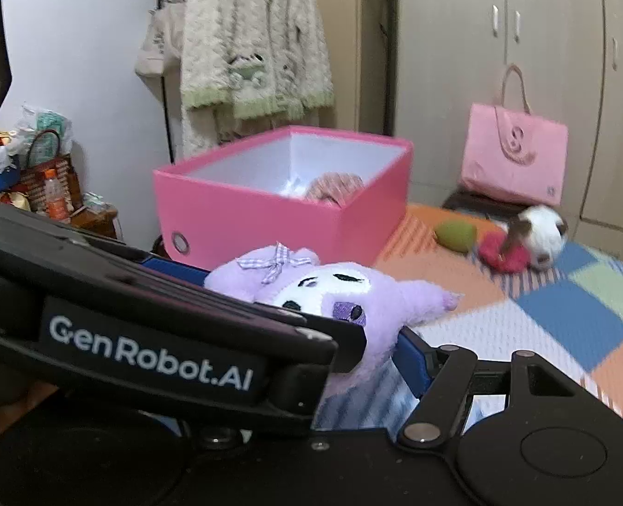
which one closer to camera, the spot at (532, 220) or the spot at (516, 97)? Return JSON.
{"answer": "spot at (532, 220)"}
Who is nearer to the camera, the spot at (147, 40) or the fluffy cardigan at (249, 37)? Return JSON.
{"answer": "fluffy cardigan at (249, 37)"}
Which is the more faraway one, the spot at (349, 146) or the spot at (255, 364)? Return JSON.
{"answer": "spot at (349, 146)"}
